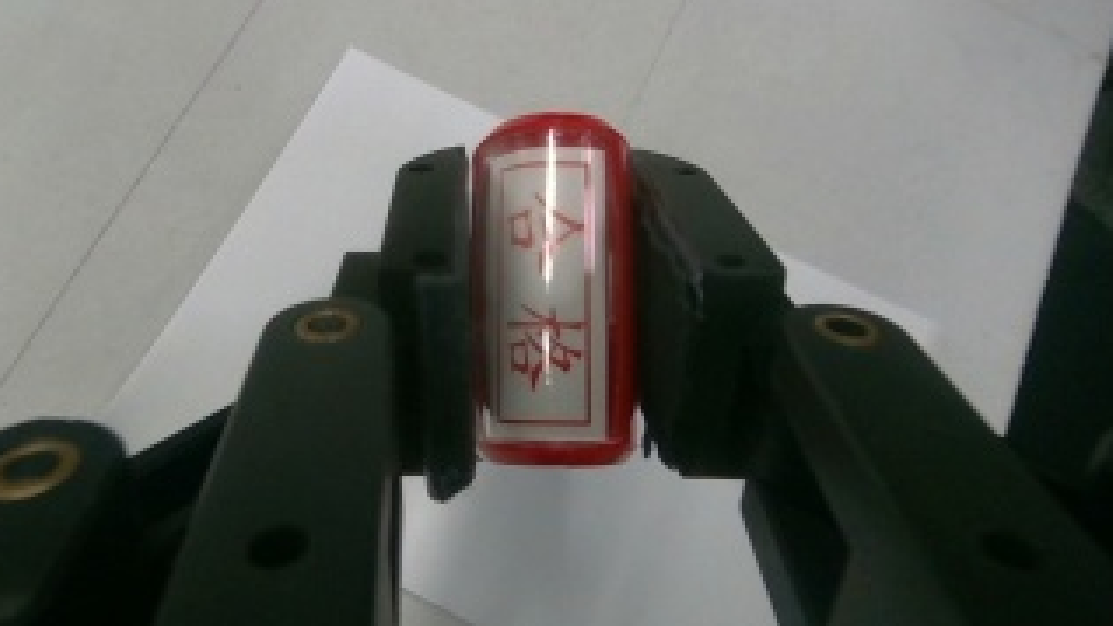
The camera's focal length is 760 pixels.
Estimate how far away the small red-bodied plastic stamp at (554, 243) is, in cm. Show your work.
Physical size ≈ 4.7 cm
Endpoints: (554, 113), (554, 463)
Apparent size = 463 - 113 = 350 px
Distance = focal length × physical size / apparent size = 760 × 4.7 / 350 = 10.2 cm
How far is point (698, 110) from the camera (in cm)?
18.6
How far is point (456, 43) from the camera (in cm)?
18.4
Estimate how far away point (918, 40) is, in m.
0.198
